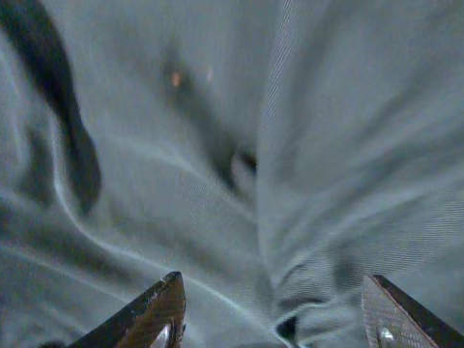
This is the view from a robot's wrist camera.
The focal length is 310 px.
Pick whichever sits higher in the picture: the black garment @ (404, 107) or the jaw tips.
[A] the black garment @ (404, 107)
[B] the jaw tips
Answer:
A
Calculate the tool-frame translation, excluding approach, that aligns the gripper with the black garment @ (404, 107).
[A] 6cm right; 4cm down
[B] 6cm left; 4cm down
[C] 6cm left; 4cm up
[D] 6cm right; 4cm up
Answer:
D
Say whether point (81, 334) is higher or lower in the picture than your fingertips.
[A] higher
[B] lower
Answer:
B
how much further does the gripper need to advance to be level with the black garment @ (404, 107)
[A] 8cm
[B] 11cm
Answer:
A
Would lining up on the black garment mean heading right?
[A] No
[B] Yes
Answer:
B
